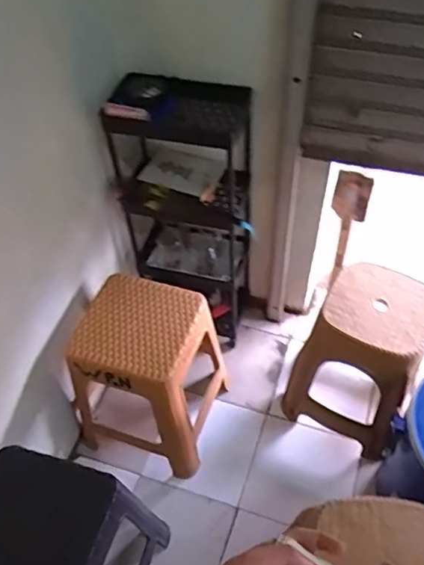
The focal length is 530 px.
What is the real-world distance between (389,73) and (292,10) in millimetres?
241

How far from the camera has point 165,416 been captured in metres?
1.311

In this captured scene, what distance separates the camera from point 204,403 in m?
1.481

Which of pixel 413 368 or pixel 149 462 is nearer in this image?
pixel 413 368

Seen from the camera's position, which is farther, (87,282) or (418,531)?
(87,282)

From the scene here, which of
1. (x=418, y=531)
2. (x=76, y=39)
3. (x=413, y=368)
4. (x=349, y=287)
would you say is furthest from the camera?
(x=349, y=287)

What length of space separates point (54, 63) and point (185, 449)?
3.159 feet

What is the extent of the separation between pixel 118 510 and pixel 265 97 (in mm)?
974

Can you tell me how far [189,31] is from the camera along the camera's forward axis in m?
1.340

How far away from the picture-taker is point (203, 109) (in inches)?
50.54

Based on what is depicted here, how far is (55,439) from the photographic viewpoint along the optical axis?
139.1 centimetres

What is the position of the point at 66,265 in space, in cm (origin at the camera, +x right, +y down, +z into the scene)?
(-36.3, -4.1, 134.1)

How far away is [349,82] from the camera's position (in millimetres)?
1161

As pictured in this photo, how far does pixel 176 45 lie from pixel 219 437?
1098 mm

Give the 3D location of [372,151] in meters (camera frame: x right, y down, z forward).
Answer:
(0.384, -0.314, 1.271)

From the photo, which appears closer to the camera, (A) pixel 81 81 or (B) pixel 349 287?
(A) pixel 81 81

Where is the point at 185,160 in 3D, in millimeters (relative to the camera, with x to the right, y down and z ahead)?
(-76, -345, 1520)

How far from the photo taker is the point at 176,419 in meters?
1.335

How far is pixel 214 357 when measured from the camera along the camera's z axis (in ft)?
5.093

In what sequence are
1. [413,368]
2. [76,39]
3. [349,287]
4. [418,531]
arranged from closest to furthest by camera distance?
1. [418,531]
2. [76,39]
3. [413,368]
4. [349,287]

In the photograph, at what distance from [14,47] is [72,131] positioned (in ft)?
0.971

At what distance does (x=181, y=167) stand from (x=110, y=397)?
736 millimetres

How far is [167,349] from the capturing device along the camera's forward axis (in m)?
1.254
